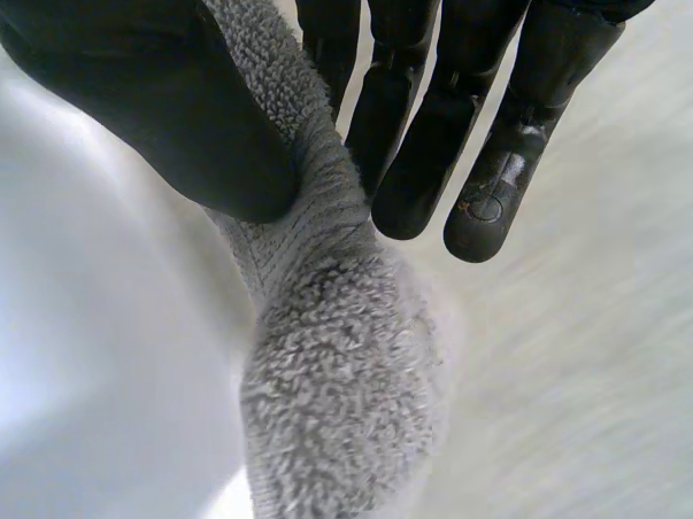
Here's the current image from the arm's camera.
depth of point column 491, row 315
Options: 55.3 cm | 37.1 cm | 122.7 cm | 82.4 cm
55.3 cm
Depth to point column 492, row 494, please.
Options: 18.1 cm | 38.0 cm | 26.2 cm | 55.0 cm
55.0 cm
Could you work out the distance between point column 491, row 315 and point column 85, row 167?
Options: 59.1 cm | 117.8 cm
59.1 cm
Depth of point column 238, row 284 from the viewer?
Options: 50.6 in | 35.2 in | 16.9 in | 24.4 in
24.4 in
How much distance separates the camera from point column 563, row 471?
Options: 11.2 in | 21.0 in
21.0 in
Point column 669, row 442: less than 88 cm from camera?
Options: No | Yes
Yes
